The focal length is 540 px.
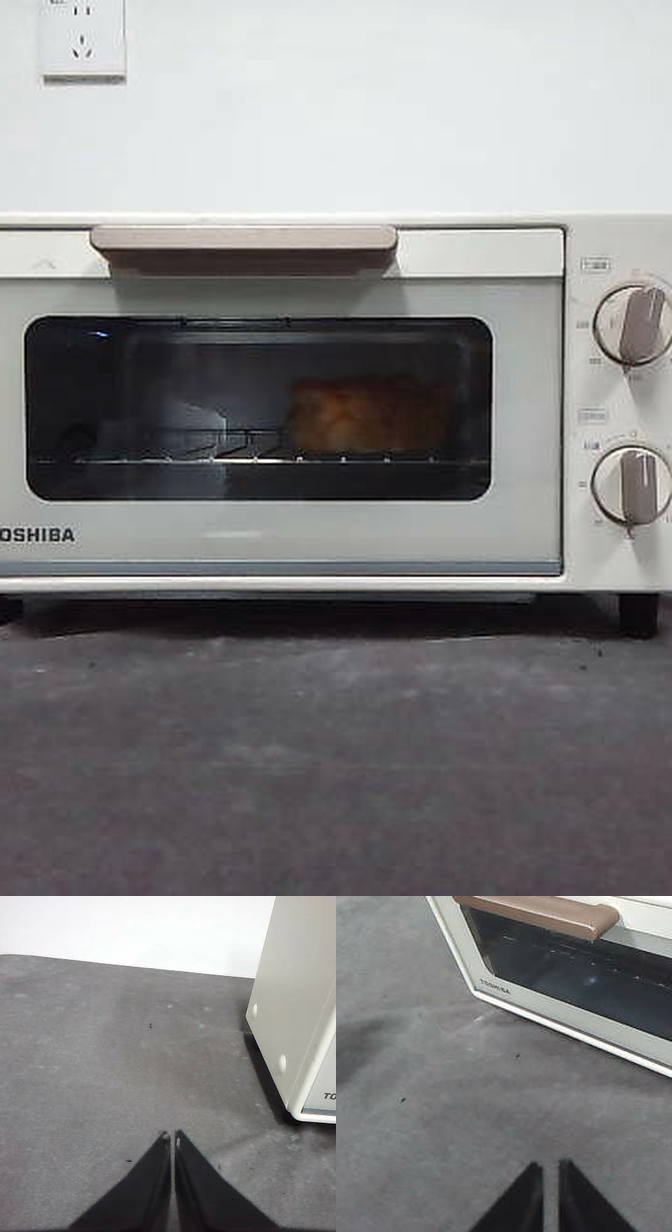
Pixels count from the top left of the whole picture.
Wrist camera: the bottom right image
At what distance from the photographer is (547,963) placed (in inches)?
18.50

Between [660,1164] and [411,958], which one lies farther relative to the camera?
[411,958]

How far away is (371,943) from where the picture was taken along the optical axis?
29.67 inches

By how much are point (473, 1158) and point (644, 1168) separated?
149mm

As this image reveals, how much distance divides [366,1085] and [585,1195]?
49.9 centimetres

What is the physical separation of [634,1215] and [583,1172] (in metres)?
0.056

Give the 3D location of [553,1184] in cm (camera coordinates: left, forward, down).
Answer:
(-4.1, 44.0, 9.9)

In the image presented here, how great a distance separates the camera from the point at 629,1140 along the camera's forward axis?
444 mm

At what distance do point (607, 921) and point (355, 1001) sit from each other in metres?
0.419

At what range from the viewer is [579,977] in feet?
1.482

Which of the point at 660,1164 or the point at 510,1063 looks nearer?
the point at 660,1164

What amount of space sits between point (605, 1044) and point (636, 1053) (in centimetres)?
3.2

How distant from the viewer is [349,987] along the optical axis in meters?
0.699

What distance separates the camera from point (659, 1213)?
1.307 ft

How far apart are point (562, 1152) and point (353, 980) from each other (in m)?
0.394

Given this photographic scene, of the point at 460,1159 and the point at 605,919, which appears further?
the point at 460,1159

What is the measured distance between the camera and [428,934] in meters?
0.729

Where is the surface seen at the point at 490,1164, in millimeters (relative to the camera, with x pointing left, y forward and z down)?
(12, 470, 87)

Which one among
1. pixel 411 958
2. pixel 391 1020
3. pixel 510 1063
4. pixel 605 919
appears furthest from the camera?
pixel 411 958

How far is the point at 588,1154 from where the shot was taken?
17.65 inches

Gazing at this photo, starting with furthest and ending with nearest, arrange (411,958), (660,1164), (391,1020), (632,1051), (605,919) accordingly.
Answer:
(411,958)
(391,1020)
(632,1051)
(660,1164)
(605,919)

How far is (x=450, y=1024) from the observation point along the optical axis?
60.1 centimetres

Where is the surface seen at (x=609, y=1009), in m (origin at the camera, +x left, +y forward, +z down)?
(-0.089, 0.447, -0.046)
